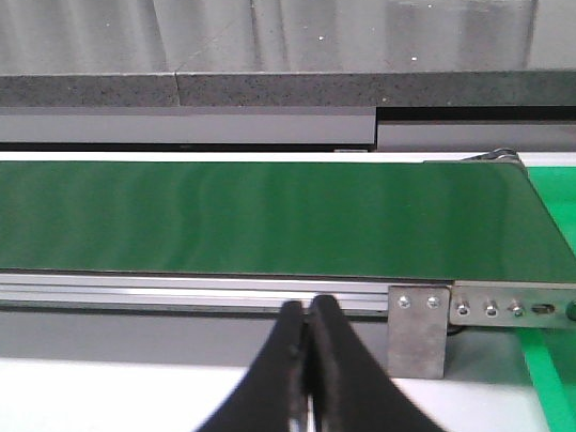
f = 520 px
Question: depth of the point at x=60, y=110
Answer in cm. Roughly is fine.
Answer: Approximately 63 cm.

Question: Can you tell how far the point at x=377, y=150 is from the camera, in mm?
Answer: Maybe 600 mm.

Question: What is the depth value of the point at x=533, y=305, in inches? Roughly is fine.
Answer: It's roughly 11 in from the lens.

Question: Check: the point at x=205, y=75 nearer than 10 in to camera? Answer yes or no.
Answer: No

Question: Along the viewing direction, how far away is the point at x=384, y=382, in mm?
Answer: 81 mm, roughly.

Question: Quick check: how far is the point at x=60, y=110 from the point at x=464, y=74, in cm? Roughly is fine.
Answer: roughly 46 cm

